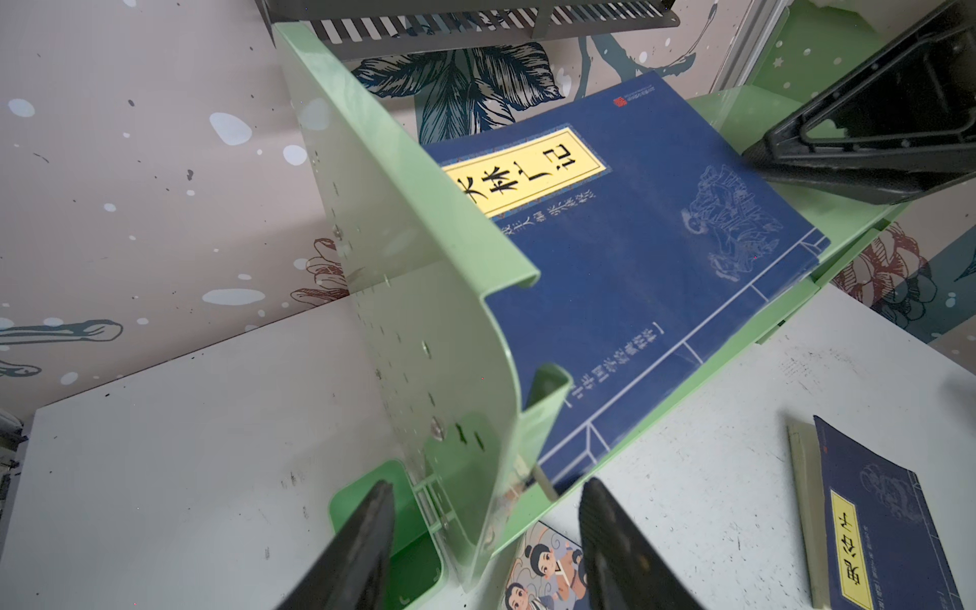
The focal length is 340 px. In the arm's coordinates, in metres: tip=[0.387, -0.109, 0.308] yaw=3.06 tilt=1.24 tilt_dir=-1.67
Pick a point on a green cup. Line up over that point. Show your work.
Green cup: at (410, 524)
Where the gripper would land: (483, 496)
Offset right in the picture ≈ -0.058 m
Offset up in the picture ≈ 0.054 m (measured parallel to the ground, though from here the point appears below the landing spot)
Picture right, in the arm's axes = (cos(yaw), sin(yaw)) = (cos(3.06), sin(3.06)) = (-0.997, 0.082)
Picture up, in the arm's axes = (-sin(yaw), cos(yaw)) = (-0.082, -0.997)
Move = offset right × picture right + offset up × picture up = -0.058 × (-0.997, 0.082) + 0.054 × (-0.082, -0.997) = (0.053, -0.059) m
New position = tip + move = (0.387, -0.109) + (0.053, -0.059) = (0.440, -0.168) m
Distance to move = √(0.053² + (-0.059)²) = 0.079 m
Already lined up (within 0.02 m)? 0.079 ≥ 0.02, so no
